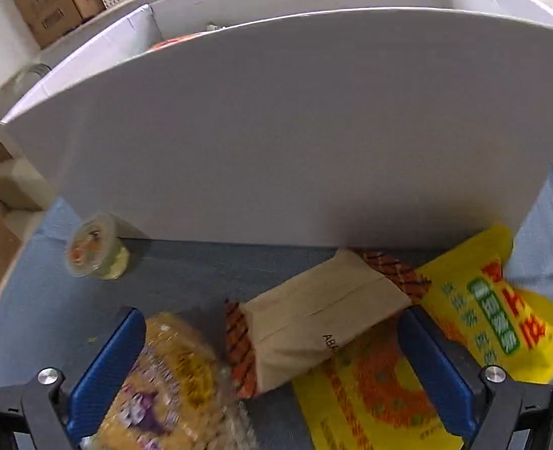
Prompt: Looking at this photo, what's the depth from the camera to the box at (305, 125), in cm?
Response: 10.2 centimeters

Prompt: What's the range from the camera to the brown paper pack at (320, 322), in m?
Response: 0.118 meters

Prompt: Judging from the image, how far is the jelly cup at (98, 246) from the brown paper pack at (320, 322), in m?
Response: 0.140 meters

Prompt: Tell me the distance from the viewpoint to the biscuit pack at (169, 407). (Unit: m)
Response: 0.113 meters

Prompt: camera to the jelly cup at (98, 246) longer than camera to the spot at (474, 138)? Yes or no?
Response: Yes

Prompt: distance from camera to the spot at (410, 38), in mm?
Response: 69 millimeters

